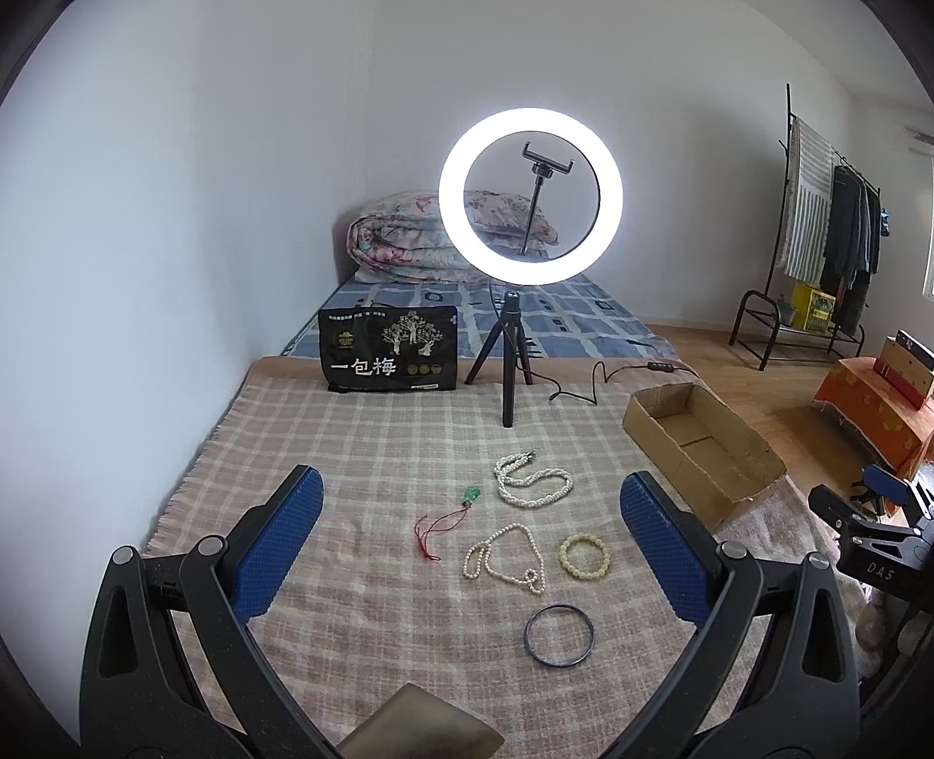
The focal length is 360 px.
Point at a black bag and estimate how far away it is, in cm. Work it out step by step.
Pixel: (384, 349)
Edges: (320, 348), (457, 348)
Size in the image = 457 - 320 = 137 px
Real size ≈ 23.3 cm
Distance = focal length × real size / size in the image = 360 × 23.3 / 137 = 61.2 cm
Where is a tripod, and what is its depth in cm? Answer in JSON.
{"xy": [507, 325], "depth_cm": 55.1}
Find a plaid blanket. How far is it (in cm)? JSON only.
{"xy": [365, 618], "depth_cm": 27.1}
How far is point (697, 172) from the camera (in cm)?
146.9
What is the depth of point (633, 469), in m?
0.465
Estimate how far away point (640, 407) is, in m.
0.495
